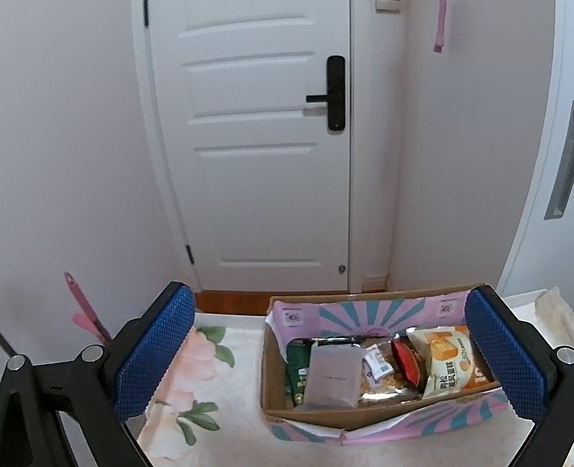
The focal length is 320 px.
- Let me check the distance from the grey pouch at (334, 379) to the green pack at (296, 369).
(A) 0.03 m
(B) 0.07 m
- B
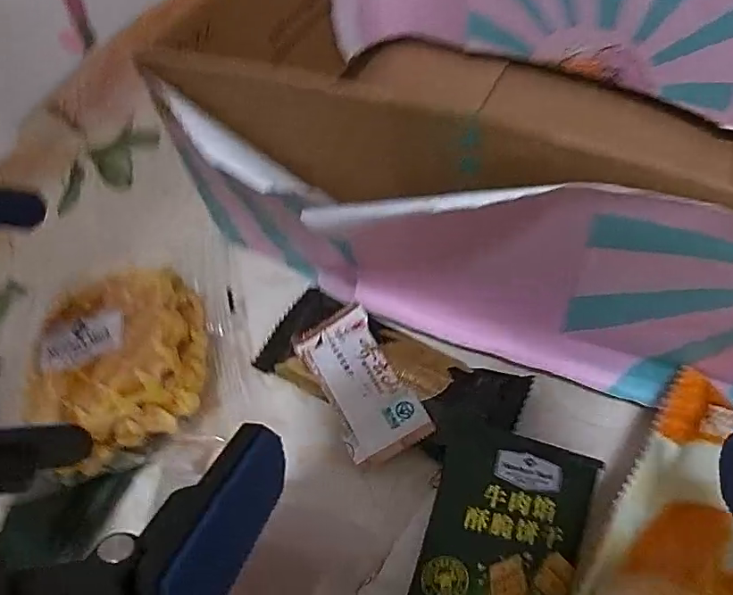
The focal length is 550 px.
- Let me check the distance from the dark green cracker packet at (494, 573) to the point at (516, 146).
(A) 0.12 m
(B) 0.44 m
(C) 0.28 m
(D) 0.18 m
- A
